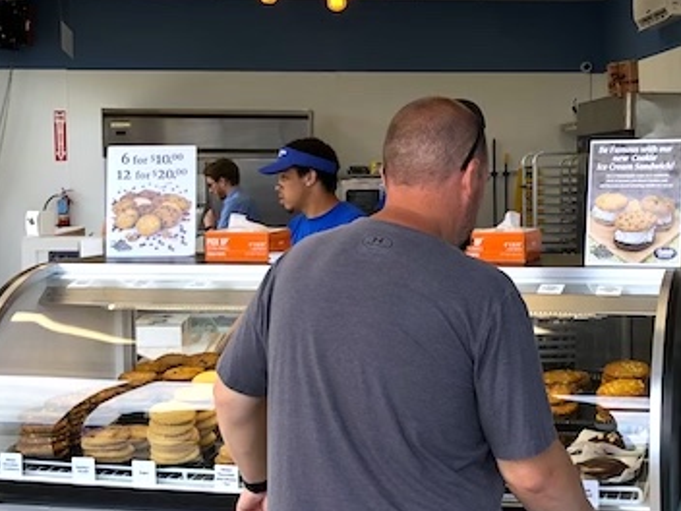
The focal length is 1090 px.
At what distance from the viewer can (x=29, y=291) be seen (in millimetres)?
2701

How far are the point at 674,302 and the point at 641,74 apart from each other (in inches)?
297

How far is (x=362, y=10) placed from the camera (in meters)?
10.7

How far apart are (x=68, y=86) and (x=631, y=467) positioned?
9447 millimetres

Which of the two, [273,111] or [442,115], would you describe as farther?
[273,111]

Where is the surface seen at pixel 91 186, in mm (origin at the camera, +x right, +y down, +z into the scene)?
(-2345, -663, 10933)

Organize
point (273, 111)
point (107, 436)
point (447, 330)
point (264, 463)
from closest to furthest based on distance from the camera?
point (447, 330) < point (264, 463) < point (107, 436) < point (273, 111)

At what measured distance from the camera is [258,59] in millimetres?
10759

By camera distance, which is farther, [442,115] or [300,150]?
[300,150]

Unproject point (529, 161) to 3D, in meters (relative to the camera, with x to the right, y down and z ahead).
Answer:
(1.68, -0.84, 9.63)

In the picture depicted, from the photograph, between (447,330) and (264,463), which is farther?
(264,463)

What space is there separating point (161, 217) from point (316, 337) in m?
1.14

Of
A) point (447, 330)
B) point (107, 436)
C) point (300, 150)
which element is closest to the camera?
point (447, 330)

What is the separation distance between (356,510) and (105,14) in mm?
9767

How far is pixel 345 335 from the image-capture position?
164cm

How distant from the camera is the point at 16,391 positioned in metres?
2.71

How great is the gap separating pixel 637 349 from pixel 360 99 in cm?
849

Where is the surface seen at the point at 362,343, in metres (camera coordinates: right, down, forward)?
(0.03, 0.13, 1.63)

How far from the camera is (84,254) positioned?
287 cm

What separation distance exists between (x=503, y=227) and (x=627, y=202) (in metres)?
0.34

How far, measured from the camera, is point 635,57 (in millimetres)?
9621

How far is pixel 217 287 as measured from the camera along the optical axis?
2.66m

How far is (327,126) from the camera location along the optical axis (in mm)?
10736
